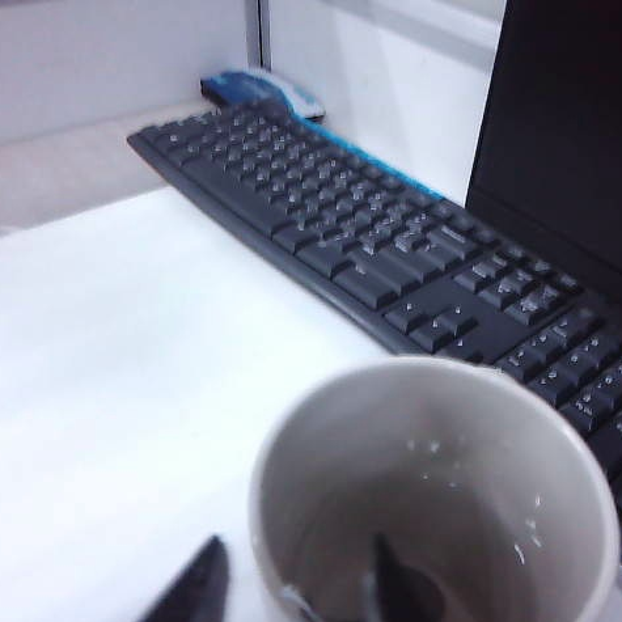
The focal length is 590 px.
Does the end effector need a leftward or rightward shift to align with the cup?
right

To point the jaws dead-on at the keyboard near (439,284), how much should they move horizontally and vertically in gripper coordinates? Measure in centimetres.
right 5.3 centimeters and down 8.6 centimeters

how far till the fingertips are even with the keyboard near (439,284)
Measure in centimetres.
about 24.3 centimeters

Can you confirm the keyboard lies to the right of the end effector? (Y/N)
Y

